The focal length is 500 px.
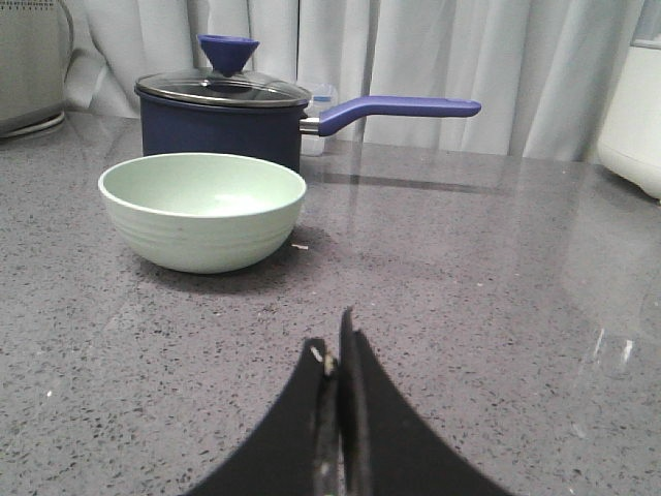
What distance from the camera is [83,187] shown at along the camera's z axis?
47.6 cm

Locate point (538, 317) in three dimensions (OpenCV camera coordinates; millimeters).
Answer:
(127, 50, 316)

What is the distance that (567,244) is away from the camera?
43.0 cm

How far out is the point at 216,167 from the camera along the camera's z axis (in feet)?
1.323

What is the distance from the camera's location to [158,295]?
309mm

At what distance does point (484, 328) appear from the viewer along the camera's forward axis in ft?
0.986

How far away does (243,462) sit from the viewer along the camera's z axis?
6.9cm

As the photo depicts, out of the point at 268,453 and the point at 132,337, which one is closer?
the point at 268,453

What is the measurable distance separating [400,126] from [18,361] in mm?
592

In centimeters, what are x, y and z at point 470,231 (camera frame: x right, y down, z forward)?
(11.9, -0.5, 44.1)

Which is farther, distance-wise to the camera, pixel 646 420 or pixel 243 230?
pixel 243 230

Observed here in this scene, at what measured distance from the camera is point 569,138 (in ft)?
2.345

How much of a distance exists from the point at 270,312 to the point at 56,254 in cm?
16.2

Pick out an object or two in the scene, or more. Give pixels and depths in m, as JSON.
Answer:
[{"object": "white appliance", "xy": [632, 98], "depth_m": 0.582}]

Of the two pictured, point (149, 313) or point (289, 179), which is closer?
point (149, 313)

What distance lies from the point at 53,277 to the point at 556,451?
297 mm

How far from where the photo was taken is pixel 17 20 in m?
0.541

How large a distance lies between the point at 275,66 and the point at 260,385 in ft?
1.881
